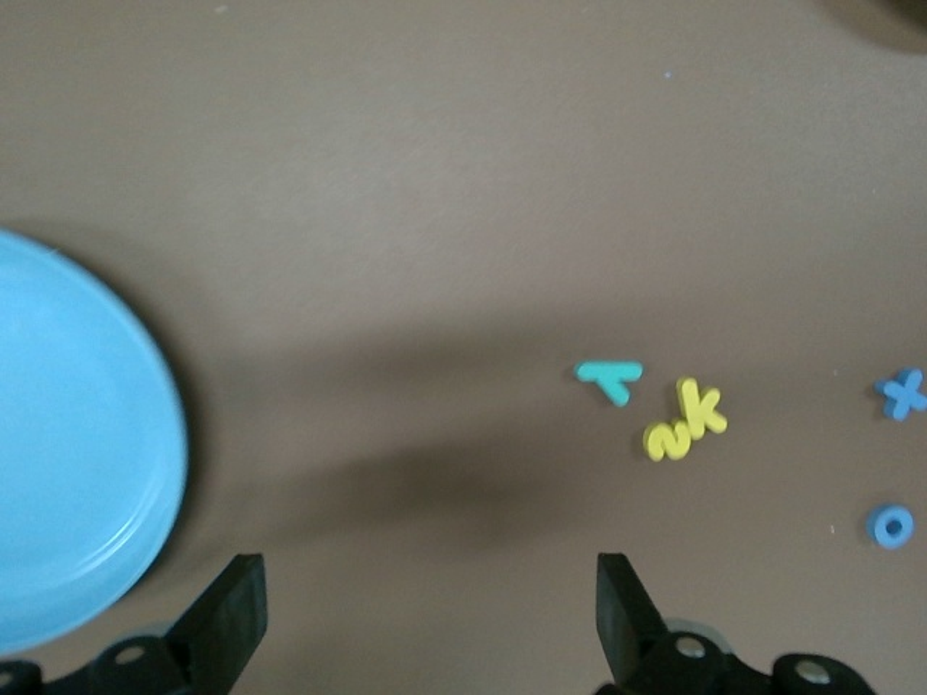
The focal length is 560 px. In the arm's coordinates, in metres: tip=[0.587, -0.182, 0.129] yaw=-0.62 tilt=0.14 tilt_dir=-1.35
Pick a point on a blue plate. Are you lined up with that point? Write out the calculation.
Blue plate: pixel (73, 464)
Going straight down, the gripper lands at: (421, 428)
Gap right in the picture ≈ -0.167 m
Gap up in the picture ≈ -0.006 m
Picture right, in the arm's axes = (cos(yaw), sin(yaw)) = (cos(-0.62), sin(-0.62)) = (0.814, -0.581)
Picture up, in the arm's axes = (-sin(yaw), cos(yaw)) = (0.581, 0.814)
Move = gap right × picture right + gap up × picture up = -0.167 × (0.814, -0.581) + (-0.006) × (0.581, 0.814) = (-0.139, 0.092) m
New position = tip + move = (0.587, -0.182) + (-0.139, 0.092) = (0.448, -0.090) m
Length of the move = √((-0.139)² + 0.092²) = 0.167 m
Lined up (within 0.02 m)? 0.167 ≥ 0.02, so no
